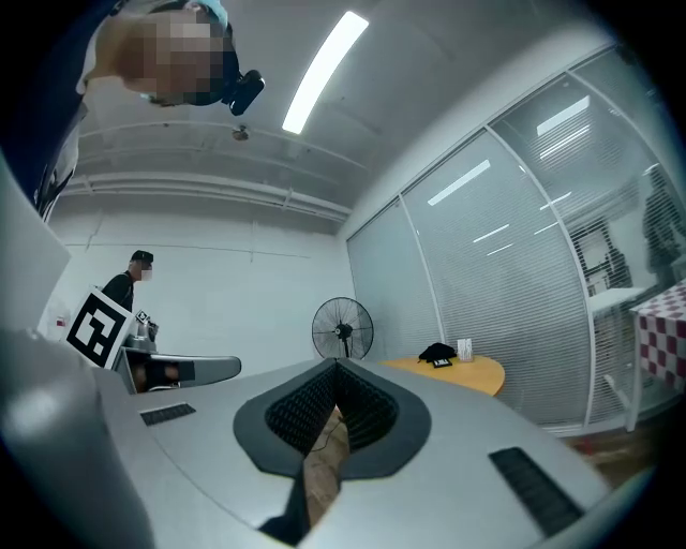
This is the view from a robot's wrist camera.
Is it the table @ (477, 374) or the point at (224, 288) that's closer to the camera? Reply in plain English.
The closer one is the table @ (477, 374).
